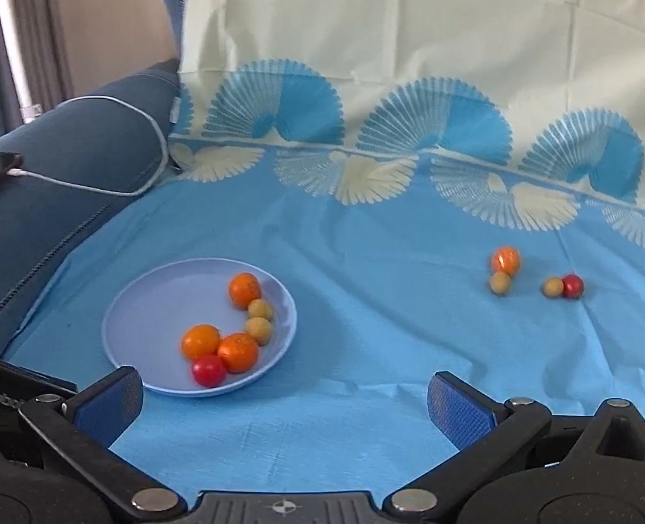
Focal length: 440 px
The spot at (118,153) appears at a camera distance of 59.4 centimetres.
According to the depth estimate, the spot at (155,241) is 55.6 centimetres from the camera.
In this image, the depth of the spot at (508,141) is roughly 65.2 centimetres.
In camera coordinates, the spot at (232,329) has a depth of 42.9 centimetres.
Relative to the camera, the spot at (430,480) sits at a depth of 6.3 centimetres.
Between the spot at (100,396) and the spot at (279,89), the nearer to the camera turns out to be the spot at (100,396).
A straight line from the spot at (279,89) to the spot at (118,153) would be 29.8 centimetres long.
